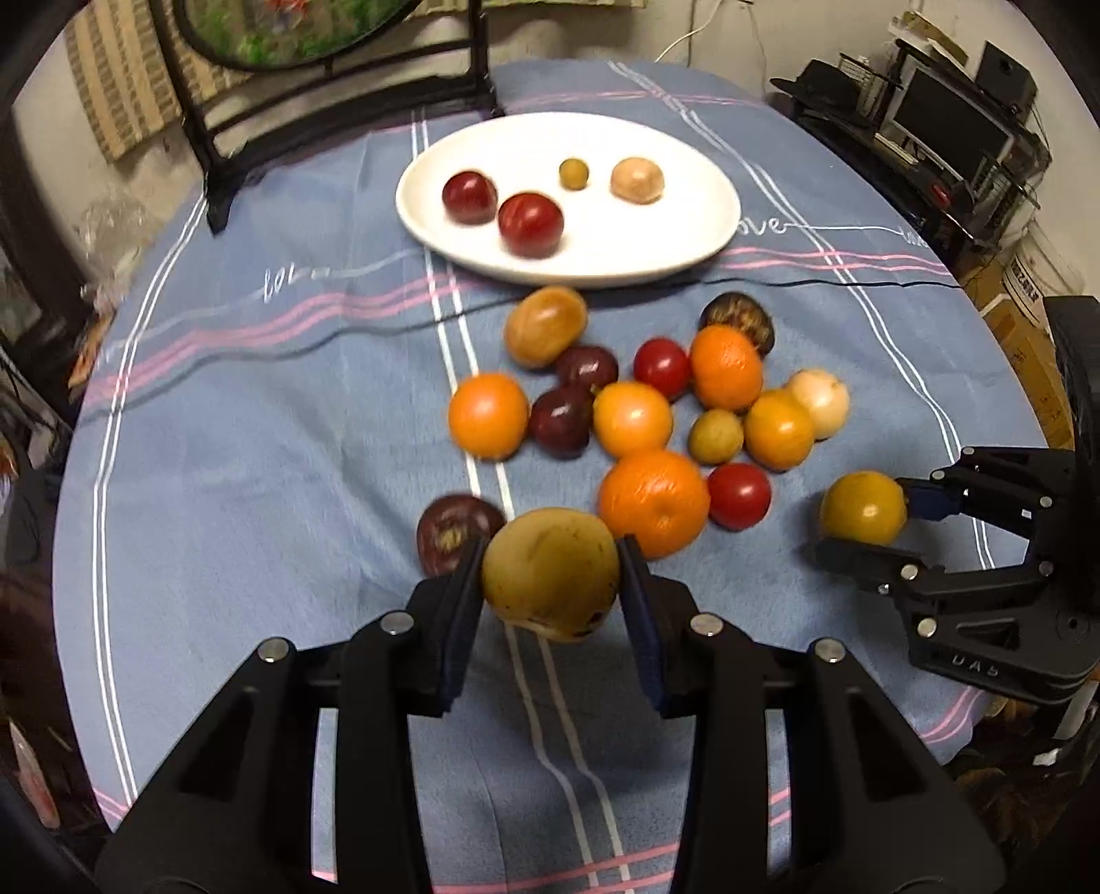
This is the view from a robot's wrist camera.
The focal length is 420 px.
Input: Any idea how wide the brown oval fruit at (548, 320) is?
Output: 1.3 inches.
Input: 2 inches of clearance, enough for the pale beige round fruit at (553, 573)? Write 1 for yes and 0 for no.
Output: 1
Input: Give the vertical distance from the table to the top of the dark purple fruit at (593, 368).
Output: 0.7 inches.
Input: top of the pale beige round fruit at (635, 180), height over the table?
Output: 1.2 inches.
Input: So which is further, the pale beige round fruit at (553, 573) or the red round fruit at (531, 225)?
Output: The red round fruit.
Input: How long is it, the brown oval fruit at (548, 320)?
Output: 1.8 inches.
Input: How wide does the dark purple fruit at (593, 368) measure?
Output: 1.2 inches.
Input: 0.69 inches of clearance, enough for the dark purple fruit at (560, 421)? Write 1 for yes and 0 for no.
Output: 0
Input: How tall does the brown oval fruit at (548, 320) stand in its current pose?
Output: 1.3 inches.
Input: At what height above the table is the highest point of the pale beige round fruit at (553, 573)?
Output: 3.2 inches.
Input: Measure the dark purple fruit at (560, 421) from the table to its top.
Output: 0.7 inches.
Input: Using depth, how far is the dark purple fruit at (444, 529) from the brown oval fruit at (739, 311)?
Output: 7.6 inches.
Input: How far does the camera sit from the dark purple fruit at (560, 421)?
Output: 7.4 inches.
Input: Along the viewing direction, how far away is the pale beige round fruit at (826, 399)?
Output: 7.4 inches.
